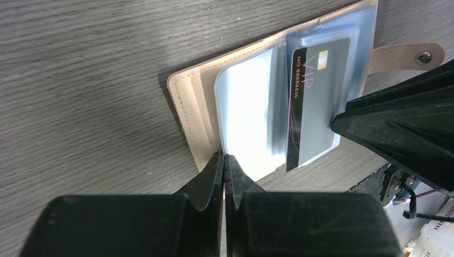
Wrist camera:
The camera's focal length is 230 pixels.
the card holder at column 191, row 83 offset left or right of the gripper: 1.5 cm to the left
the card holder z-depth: 12.1 cm
